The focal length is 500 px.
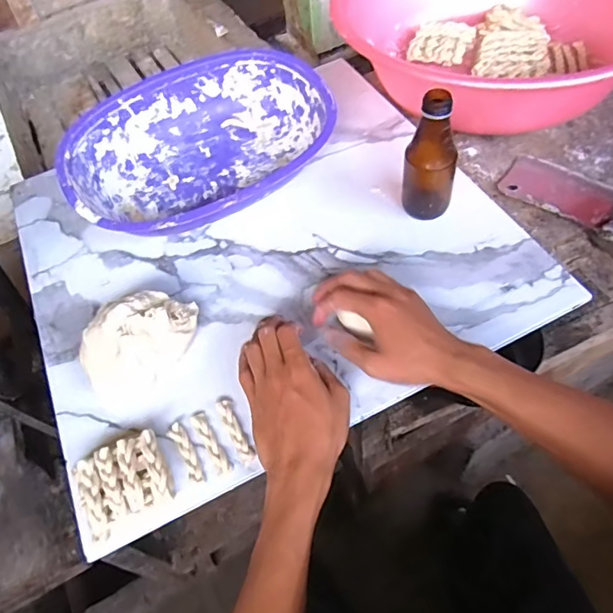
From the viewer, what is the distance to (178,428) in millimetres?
437

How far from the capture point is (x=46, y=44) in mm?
1440

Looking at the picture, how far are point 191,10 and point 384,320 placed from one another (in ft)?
4.293

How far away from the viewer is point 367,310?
42.9 centimetres

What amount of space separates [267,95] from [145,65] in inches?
42.61

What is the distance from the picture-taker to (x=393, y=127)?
25.27 inches

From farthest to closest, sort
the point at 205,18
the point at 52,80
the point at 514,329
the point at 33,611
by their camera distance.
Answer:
1. the point at 52,80
2. the point at 205,18
3. the point at 33,611
4. the point at 514,329

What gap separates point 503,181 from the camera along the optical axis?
22.63 inches

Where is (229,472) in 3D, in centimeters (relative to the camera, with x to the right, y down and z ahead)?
(-6.4, 13.7, 41.5)

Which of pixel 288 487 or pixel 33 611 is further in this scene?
pixel 33 611

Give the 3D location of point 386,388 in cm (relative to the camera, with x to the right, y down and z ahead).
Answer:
(7.1, 7.2, 44.4)

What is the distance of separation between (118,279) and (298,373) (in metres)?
0.257

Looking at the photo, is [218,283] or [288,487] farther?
[218,283]

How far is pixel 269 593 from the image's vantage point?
1.097 feet

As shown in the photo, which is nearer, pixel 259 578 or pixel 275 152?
pixel 259 578

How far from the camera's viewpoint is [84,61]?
1.499 metres

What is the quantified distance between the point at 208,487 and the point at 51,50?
4.972 ft

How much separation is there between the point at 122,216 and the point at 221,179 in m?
0.123

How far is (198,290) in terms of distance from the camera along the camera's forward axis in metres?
0.525

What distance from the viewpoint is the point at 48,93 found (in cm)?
147.6

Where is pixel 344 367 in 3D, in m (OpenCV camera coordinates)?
(0.035, 0.056, 0.461)

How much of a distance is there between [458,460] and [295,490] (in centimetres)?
91.9

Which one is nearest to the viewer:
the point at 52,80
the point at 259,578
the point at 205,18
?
the point at 259,578
